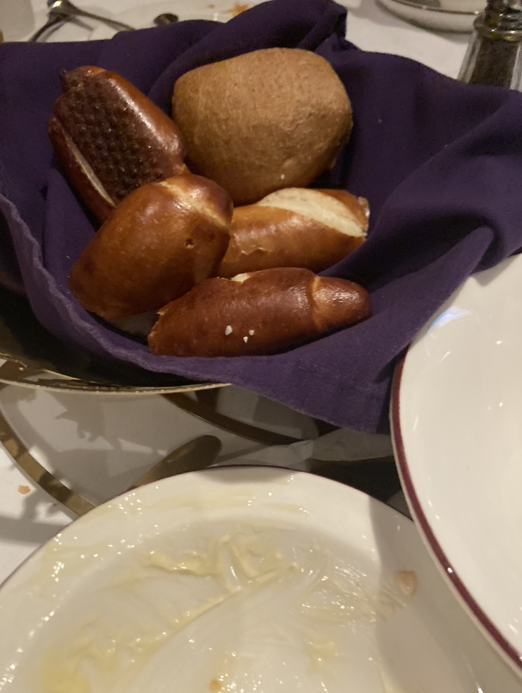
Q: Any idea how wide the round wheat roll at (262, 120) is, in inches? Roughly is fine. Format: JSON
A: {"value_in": 3}
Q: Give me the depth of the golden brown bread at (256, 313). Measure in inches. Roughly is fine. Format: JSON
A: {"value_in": 10}
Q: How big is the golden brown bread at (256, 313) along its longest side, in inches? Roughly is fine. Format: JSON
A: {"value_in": 4}
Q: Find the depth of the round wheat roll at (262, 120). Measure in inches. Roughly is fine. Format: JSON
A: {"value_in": 12}
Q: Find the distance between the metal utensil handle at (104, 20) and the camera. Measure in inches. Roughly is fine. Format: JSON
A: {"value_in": 19}
